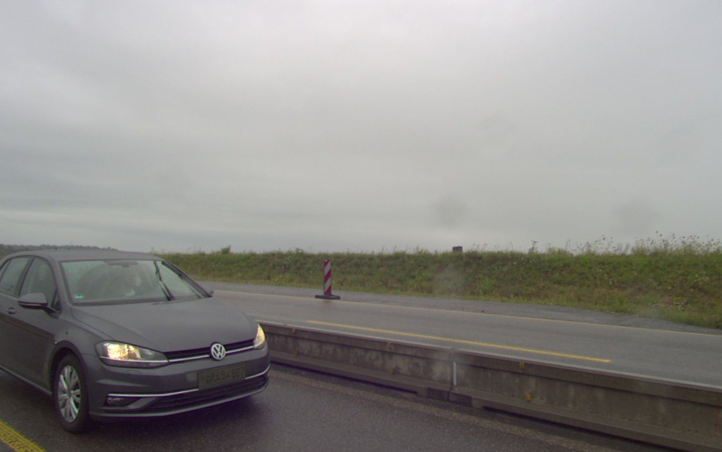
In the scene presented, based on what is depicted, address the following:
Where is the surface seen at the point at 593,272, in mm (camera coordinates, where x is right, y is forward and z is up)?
(8687, 19993, -1683)

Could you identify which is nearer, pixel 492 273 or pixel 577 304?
pixel 577 304

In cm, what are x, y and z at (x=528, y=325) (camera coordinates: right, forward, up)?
(337, 1072, -194)

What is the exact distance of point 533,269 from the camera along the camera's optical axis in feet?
71.2

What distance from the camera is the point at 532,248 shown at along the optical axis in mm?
23786

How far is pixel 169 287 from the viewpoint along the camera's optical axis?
6.01m

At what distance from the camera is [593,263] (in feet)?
67.8

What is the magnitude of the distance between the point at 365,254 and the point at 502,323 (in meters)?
20.8

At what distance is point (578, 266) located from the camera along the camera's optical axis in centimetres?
2073

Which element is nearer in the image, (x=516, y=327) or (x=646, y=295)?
(x=516, y=327)

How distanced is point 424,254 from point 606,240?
31.3 feet

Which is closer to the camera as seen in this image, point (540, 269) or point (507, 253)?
point (540, 269)

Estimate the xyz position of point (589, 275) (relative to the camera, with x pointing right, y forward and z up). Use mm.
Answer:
(8518, 19903, -1802)

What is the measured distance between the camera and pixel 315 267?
28622 mm

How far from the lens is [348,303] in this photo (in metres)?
15.1

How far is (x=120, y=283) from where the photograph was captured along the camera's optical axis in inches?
258

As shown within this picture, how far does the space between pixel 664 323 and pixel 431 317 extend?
4.89 meters

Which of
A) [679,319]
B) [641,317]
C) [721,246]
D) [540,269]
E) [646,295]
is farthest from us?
[540,269]

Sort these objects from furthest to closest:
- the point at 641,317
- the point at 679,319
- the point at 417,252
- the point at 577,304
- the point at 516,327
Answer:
the point at 417,252 > the point at 577,304 > the point at 641,317 > the point at 679,319 > the point at 516,327

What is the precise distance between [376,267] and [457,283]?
543 centimetres

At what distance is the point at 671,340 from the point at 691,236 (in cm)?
1445

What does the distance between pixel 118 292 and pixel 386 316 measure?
697cm

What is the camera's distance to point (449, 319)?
38.3 feet
